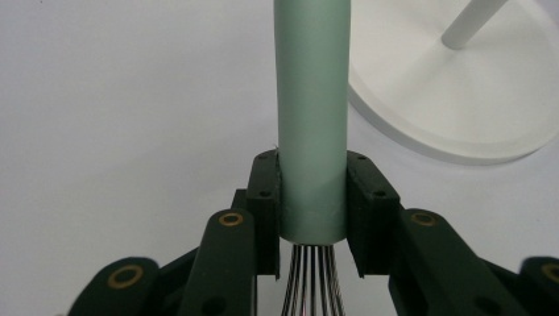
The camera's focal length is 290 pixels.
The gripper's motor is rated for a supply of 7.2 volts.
in the picture how much farther away the spot at pixel 117,190 is than the spot at pixel 323,146
Use millimetres. 89
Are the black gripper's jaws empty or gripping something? Gripping something
What distance separates the pale green handle at 313,107 from the camera? Use millimetres. 83
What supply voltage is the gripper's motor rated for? The gripper's motor is rated for 7.2 volts.
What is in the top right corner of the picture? A white round base with a pole
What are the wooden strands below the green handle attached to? The strands below the green handle are thin metal wires, not wood, and they are attached to the handle's lower end.
What's the z-distance of the spot at pixel 253,50 from the camera? Use millimetres. 220
